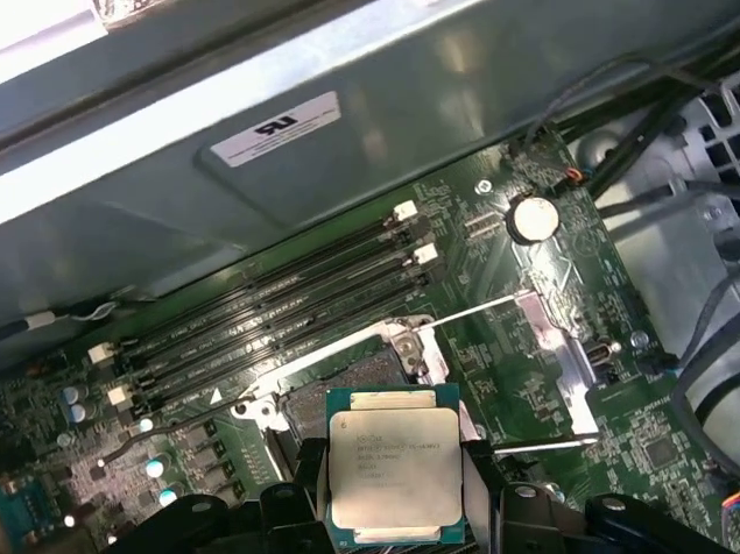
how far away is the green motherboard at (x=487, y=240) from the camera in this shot about 21.6 cm
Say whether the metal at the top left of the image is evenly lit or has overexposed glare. It has bright, overexposed glare.
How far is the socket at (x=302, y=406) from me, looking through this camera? about 21.1 cm
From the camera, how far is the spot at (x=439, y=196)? about 21.7 cm
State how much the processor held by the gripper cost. Can't tell its price from a photo.
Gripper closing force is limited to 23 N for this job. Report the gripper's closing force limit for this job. 23 N
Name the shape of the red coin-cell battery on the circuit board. Round, but it's silvery white, not red.
